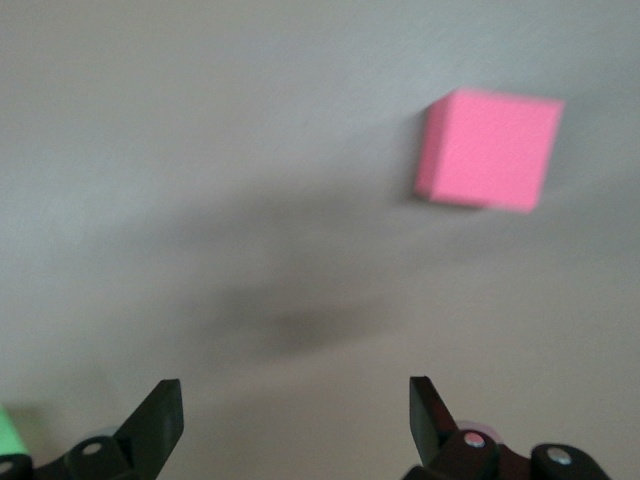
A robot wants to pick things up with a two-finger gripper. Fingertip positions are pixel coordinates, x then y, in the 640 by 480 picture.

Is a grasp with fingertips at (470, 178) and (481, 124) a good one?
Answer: No

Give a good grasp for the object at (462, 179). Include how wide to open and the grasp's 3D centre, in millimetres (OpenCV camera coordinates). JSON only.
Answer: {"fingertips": [[463, 210], [489, 89]], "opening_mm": 78, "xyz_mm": [100, -58, 250]}

